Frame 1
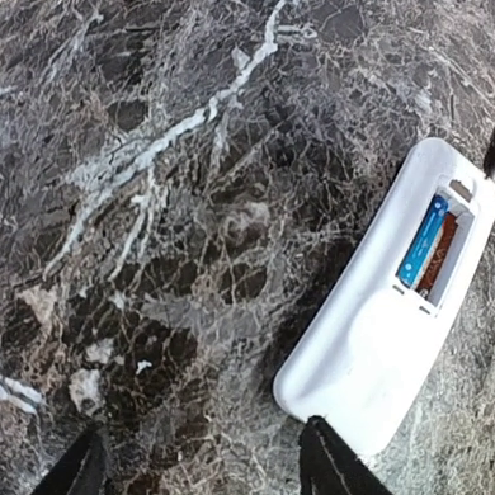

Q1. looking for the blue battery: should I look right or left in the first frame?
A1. right

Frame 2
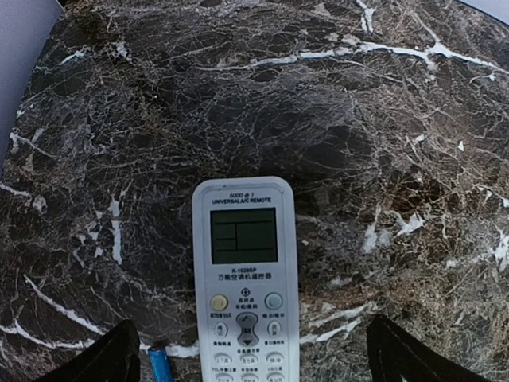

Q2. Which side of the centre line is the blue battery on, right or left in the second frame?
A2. left

